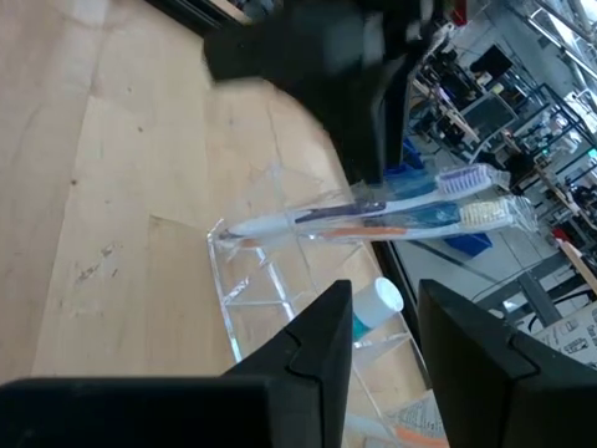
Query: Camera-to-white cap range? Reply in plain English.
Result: The white cap lies at roughly 21.6 cm from the camera.
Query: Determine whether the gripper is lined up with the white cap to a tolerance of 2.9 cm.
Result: no
